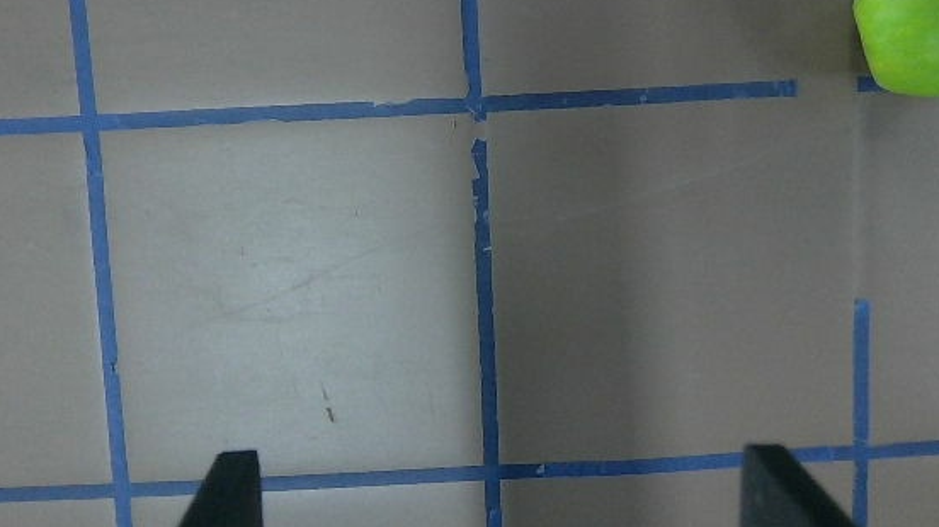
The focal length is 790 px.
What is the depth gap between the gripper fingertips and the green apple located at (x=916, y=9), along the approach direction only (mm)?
Along the gripper's pointing direction, the green apple located at (x=916, y=9) lies ahead of the fingertips by 289 mm.
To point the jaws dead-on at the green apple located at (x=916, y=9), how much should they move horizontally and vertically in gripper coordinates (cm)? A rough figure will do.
The alignment correction needed for the green apple located at (x=916, y=9) in the tool frame is 25 cm to the right and 12 cm up.
